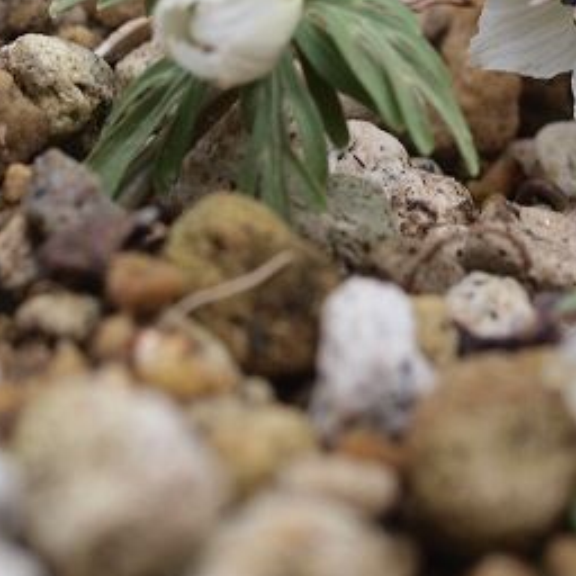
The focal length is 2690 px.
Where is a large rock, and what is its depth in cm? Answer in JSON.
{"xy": [496, 453], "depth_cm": 18.9}
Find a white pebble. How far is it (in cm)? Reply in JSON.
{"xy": [367, 358], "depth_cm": 19.6}
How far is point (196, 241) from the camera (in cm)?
20.3
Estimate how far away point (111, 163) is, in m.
0.216
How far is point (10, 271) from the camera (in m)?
0.207
